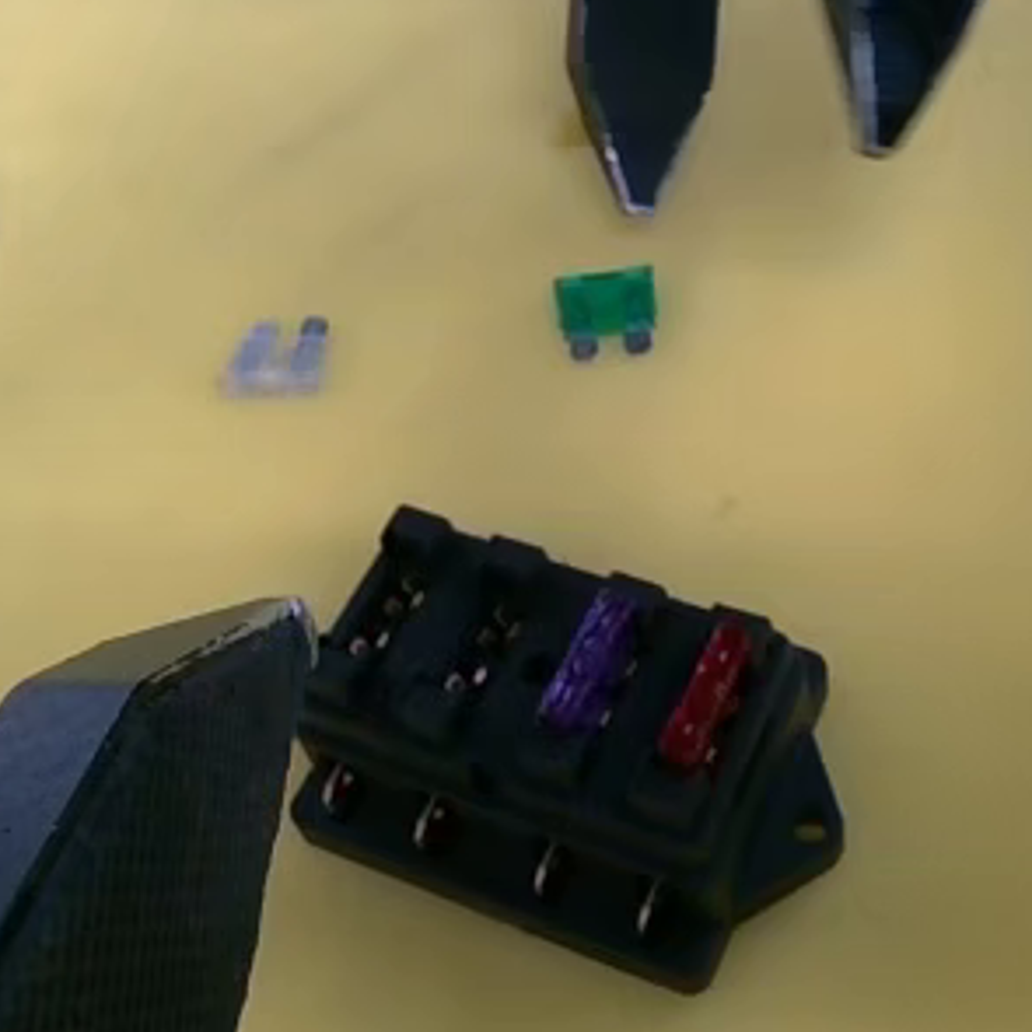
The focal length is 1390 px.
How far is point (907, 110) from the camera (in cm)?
18.2
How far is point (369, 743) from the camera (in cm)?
18.4
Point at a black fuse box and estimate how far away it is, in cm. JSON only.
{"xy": [571, 750], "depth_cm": 17.6}
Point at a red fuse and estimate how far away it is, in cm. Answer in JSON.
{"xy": [711, 694], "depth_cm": 17.5}
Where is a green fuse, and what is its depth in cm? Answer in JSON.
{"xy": [603, 302], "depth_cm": 24.8}
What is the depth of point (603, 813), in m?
0.174
